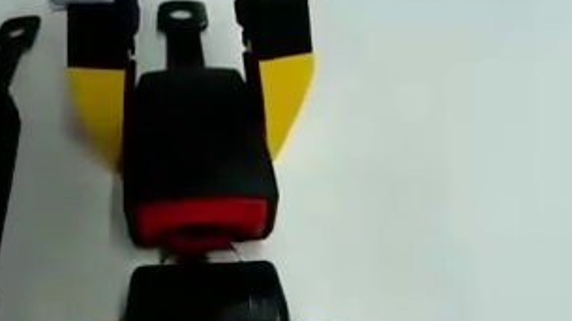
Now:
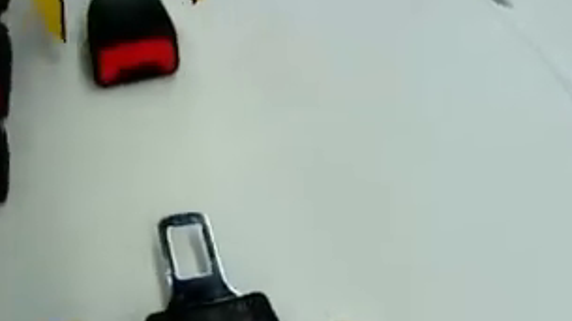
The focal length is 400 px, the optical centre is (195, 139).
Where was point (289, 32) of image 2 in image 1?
[424, 164]
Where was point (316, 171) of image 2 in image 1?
out of view
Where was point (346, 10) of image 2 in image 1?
[491, 127]
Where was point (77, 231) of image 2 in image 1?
out of view
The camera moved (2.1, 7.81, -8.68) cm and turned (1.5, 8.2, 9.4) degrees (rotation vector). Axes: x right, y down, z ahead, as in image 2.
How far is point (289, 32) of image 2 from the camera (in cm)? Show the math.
In image 1: (424, 164)
Lens distortion: too large to triangulate
Depth ≈ 27.8 cm
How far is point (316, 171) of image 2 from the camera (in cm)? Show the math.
In image 1: out of view, so can't triangulate
Depth ≈ 20.4 cm
